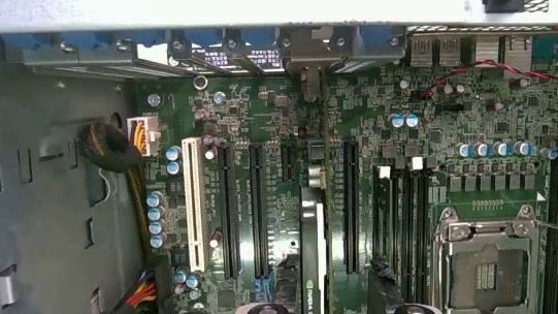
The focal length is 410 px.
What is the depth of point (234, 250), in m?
0.27
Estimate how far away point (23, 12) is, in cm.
10.9
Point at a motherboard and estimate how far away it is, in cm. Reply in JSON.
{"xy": [280, 160], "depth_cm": 26.8}
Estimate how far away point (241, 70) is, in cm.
25.7
